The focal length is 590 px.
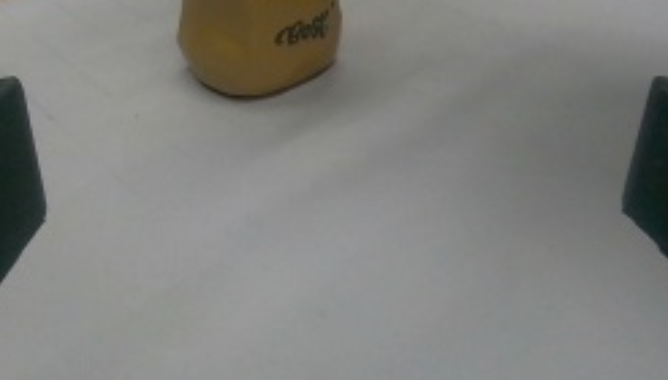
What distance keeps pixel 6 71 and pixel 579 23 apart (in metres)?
0.34

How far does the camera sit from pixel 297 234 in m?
0.22

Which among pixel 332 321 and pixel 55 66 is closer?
pixel 332 321

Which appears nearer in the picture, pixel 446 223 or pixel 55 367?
pixel 55 367

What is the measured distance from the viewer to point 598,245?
226mm

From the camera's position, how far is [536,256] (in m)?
0.22

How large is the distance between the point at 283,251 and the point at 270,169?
4.7cm

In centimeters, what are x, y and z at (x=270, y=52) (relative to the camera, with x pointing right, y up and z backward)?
(-3.0, 6.5, -27.2)

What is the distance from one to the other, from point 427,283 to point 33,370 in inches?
5.01

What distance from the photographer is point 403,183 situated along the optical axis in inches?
9.75

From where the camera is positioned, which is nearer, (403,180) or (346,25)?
(403,180)

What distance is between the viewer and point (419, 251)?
0.720ft

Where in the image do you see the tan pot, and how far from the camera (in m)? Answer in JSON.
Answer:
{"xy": [264, 14], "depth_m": 0.260}

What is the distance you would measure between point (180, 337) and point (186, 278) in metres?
0.02

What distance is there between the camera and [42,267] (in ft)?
0.67

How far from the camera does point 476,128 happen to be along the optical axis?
28.0 centimetres

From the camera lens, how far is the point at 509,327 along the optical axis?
0.647 feet

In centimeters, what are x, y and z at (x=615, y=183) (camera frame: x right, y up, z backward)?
(11.8, 0.3, -25.5)
